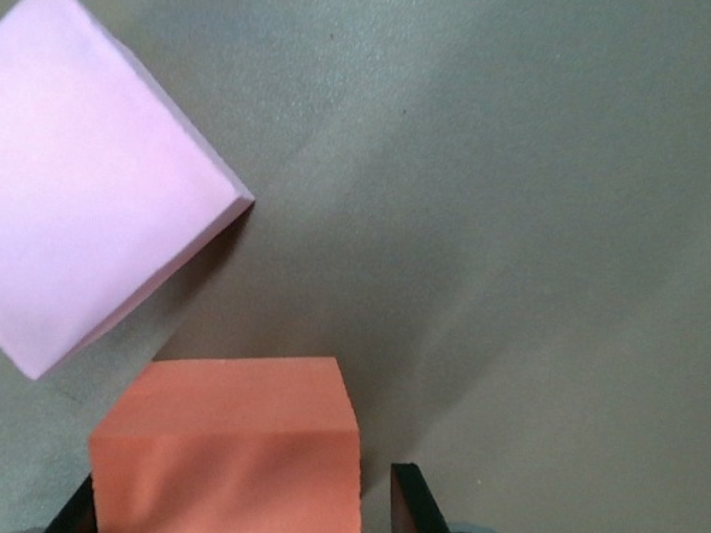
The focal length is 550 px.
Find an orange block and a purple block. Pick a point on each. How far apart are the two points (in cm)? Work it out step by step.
Orange block: at (225, 461), depth ≈ 11.9 cm
Purple block: at (46, 182), depth ≈ 11.3 cm
Gap in the image plane ≈ 7.0 cm
Depth gap = 11.9 − 11.3 = 0.6 cm
Total distance = √(gap in the image plane² + depth gap²) = √(7.0² + 0.6²) = 7.0 cm
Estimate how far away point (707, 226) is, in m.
0.175
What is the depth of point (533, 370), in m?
0.182
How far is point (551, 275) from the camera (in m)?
0.177
